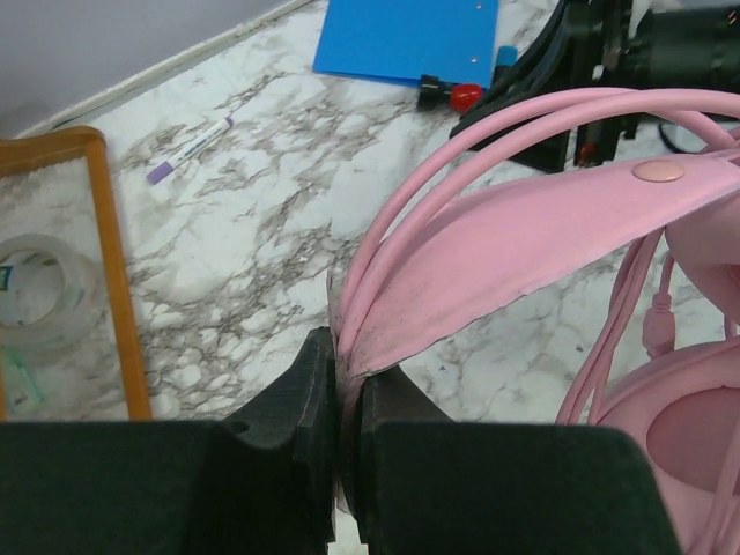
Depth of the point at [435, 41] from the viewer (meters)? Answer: 0.585
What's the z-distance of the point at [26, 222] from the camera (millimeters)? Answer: 515
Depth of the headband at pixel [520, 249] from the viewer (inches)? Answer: 4.1
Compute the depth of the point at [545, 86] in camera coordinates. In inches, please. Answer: 9.8
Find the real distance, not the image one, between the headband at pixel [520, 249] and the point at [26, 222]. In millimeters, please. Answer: 601
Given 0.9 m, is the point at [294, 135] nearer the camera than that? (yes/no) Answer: Yes
